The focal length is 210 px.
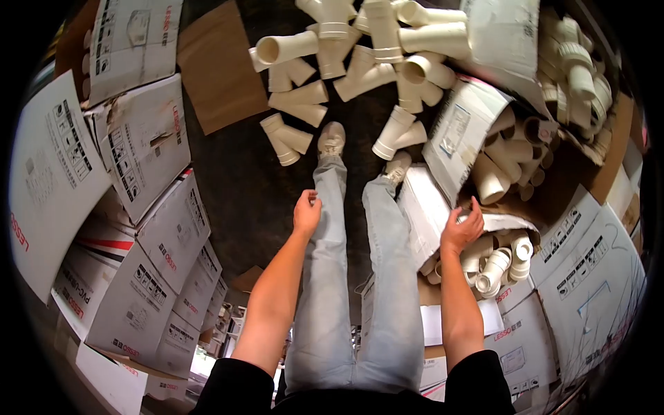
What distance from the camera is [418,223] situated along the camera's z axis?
62.1cm

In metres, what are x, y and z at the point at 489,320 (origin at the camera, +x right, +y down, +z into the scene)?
(0.642, 0.482, 0.591)

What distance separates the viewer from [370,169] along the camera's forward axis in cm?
85.7

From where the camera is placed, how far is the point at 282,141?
0.724 meters

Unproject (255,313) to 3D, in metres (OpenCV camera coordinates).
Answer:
(-0.124, 0.176, 0.289)

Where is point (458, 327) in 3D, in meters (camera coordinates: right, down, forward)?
(0.227, 0.226, 0.285)

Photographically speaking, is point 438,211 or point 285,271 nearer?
point 285,271

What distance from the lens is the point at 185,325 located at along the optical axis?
2.759 feet

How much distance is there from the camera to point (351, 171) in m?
0.907

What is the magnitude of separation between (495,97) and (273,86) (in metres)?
0.631

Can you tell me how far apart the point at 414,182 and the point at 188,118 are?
98.2 cm

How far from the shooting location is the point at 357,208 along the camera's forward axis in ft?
3.413

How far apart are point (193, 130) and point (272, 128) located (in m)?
0.417

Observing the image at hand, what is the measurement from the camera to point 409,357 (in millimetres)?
360

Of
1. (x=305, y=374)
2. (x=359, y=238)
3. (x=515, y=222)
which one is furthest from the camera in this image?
(x=359, y=238)

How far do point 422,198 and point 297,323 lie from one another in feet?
1.709

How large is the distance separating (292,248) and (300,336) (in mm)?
210

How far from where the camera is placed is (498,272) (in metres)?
0.492

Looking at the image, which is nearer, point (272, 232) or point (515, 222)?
point (515, 222)

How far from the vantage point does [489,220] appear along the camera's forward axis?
0.467 metres

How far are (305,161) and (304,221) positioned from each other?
410 millimetres

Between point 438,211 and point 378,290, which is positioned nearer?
point 378,290

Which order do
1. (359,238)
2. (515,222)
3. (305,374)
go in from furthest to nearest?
(359,238)
(515,222)
(305,374)
